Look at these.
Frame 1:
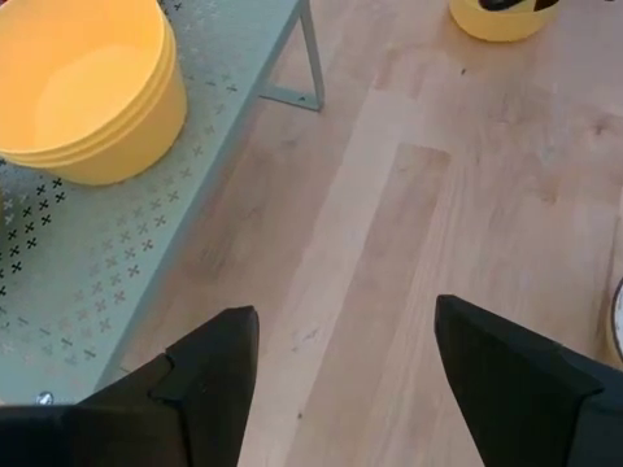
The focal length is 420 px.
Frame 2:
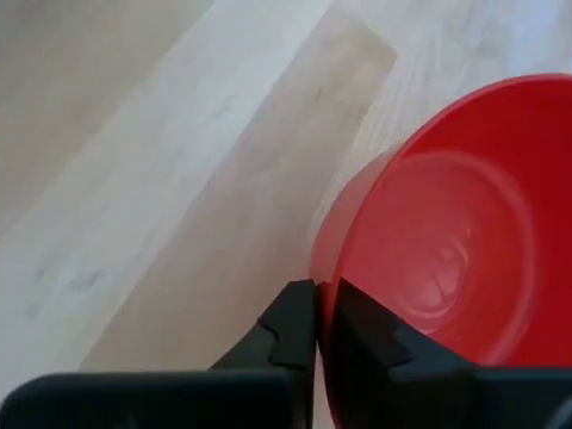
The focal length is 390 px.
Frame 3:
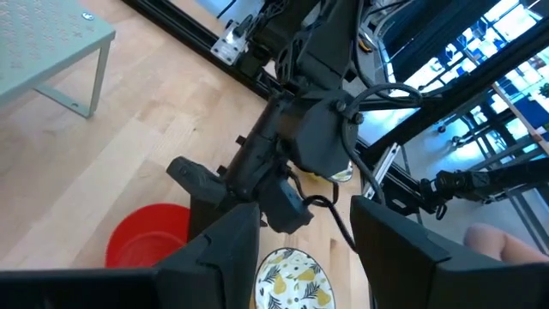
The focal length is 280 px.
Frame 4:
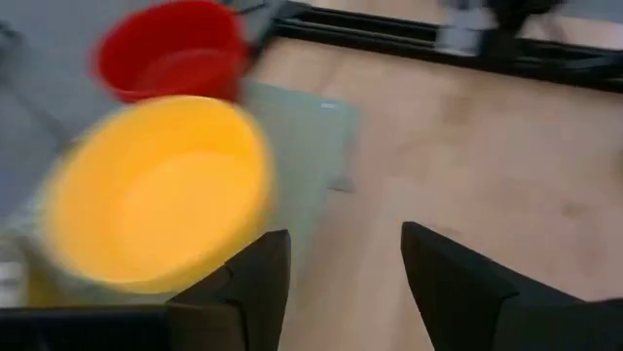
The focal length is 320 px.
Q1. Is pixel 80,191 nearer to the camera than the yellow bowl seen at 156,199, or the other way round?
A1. Pixel 80,191

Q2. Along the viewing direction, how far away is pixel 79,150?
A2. Approx. 0.187 m

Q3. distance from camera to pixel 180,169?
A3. Approx. 0.222 m

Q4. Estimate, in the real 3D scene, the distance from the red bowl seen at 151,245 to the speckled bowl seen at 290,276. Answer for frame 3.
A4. Approx. 0.183 m

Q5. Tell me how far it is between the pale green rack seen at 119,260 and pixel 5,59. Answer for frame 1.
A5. Approx. 0.134 m

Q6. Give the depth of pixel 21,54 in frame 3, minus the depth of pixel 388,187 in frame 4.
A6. -0.180 m

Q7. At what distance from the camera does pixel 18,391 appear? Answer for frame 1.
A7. Approx. 0.211 m

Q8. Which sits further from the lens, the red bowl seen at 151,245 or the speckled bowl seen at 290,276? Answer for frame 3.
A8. The speckled bowl

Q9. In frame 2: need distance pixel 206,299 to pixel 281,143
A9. Approx. 0.078 m

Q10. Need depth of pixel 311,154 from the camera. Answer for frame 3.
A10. Approx. 0.238 m

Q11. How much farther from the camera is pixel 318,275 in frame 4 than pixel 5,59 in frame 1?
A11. 0.095 m

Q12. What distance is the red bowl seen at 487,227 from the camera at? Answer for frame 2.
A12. Approx. 0.143 m

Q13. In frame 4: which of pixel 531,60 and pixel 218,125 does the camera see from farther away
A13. Pixel 531,60

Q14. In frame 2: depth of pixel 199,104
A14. Approx. 0.168 m

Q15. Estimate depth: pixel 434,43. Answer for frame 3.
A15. Approx. 3.853 m

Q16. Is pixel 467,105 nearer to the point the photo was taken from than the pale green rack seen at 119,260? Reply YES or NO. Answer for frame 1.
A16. NO

